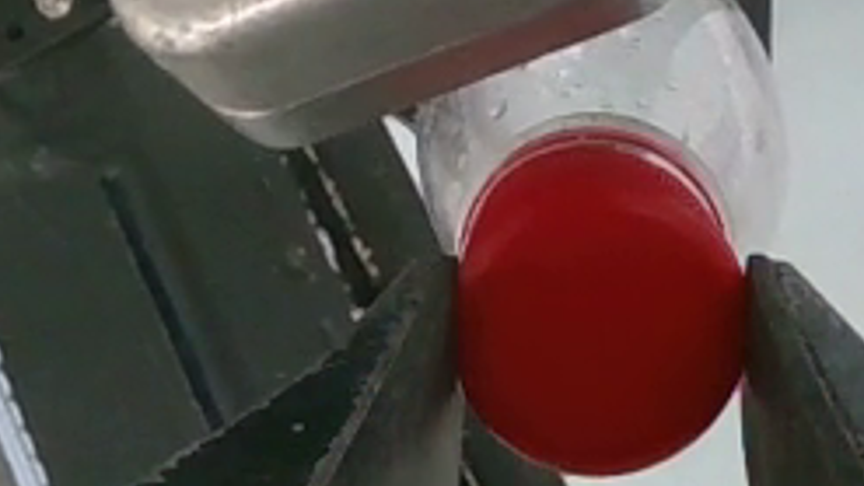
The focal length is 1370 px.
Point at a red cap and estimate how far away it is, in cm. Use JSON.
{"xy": [603, 281], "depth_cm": 13.3}
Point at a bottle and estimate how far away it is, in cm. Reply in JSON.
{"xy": [603, 180], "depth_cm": 13.4}
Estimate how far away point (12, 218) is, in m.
0.457
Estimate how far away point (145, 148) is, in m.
0.454
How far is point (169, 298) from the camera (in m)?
0.446
